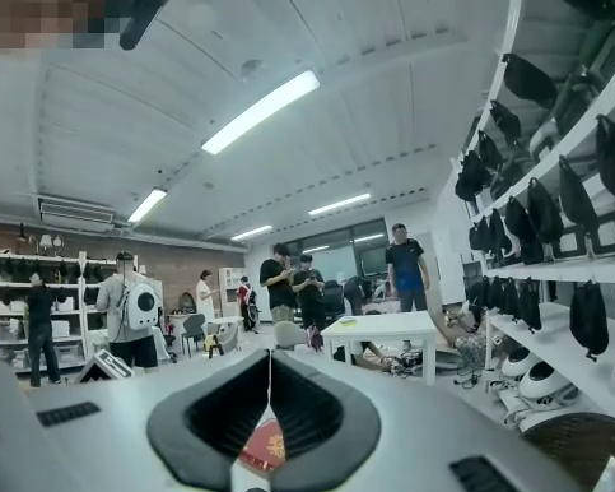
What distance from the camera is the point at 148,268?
11.098 feet

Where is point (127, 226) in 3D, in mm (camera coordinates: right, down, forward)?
(-3537, -456, 2819)

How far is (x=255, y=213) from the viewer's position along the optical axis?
13.465 ft

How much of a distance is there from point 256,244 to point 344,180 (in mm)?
3156

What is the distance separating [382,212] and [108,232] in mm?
6187

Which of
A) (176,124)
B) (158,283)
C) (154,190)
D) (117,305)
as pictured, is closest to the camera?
(117,305)

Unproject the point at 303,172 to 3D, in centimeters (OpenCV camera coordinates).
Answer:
(-4.2, -118.5, 303.0)

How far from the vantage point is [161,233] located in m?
3.659

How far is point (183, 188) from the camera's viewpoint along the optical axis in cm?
262.5

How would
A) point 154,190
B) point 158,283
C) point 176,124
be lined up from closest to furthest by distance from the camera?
point 176,124 < point 154,190 < point 158,283

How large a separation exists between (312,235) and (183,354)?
4.326 meters

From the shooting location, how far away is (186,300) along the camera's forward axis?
4023 mm

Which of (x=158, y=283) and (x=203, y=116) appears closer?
(x=203, y=116)

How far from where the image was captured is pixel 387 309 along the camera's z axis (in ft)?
14.414

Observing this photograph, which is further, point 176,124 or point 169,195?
point 169,195

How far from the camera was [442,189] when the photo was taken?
4049 millimetres

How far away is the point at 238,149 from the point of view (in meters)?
2.199

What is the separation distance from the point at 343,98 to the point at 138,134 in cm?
220.7

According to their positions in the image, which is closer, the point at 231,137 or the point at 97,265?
the point at 231,137

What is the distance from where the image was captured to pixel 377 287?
4900mm

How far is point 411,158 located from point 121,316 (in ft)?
14.285

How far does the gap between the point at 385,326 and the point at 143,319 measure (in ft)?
6.743

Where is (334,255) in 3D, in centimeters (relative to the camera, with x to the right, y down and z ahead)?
(73.7, 25.7, 529.8)
